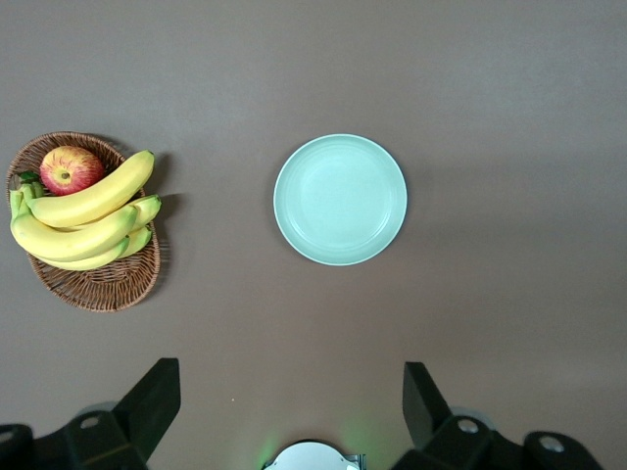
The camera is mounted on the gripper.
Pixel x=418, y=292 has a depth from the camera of 0.632m.
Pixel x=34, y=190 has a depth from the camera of 0.522m.
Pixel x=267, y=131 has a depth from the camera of 0.565m.
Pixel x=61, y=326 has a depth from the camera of 0.648m.
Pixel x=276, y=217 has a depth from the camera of 0.571m.
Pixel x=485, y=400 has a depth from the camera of 0.689m.
